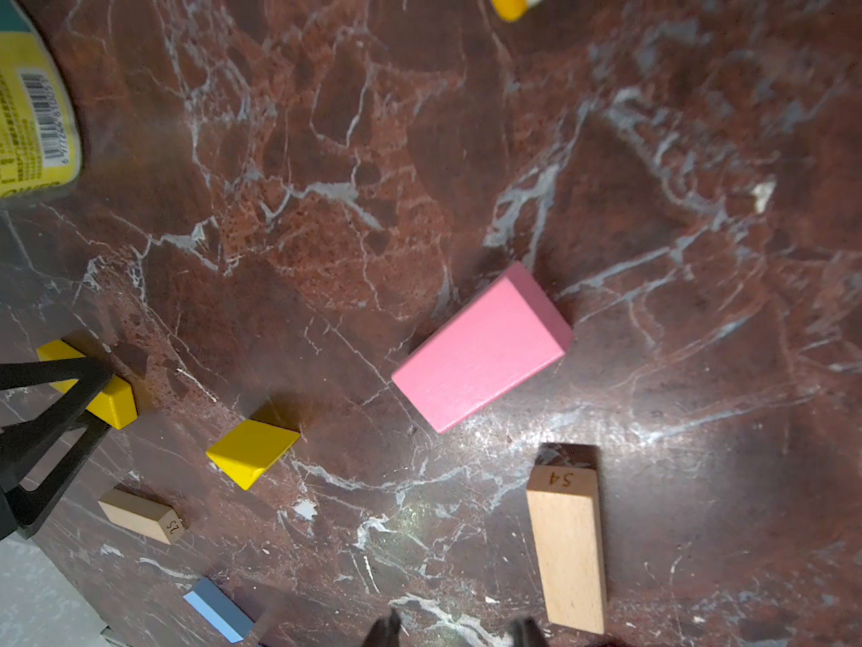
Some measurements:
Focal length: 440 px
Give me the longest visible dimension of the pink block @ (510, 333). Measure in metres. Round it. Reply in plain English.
Maybe 0.06 m.
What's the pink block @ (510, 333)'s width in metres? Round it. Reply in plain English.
It's about 0.03 m across.
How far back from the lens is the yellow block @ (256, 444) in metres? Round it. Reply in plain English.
Roughly 0.22 m.
